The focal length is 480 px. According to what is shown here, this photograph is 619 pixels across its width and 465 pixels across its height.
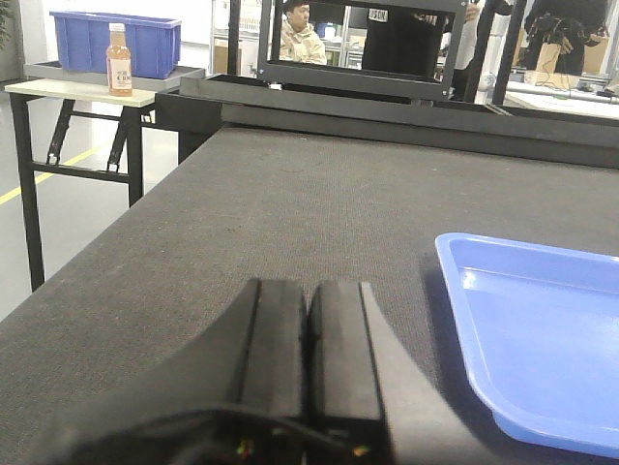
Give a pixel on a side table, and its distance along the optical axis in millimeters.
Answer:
(82, 92), 1382 millimeters

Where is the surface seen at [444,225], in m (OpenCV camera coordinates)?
(0.183, 0.017, 0.600)

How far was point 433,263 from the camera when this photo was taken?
0.497 meters

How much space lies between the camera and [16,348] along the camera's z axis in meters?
0.323

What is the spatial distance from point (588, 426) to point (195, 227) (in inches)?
15.72

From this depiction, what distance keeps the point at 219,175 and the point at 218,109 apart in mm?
418

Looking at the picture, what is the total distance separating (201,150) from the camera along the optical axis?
832 mm

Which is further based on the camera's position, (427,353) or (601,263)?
(601,263)

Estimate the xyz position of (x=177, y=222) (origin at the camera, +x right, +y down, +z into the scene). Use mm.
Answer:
(-138, 13, 545)

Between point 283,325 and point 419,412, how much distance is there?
0.098ft

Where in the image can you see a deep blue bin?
[155, 48]

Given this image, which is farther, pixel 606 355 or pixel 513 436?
pixel 606 355

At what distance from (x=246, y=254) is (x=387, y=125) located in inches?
22.36

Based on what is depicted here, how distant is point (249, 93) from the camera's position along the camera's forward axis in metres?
0.967

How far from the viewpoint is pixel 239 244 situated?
0.501 metres

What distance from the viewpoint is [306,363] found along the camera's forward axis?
0.276 feet

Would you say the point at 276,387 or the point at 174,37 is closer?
the point at 276,387

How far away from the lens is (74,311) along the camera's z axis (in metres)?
0.368

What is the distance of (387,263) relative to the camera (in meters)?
0.488
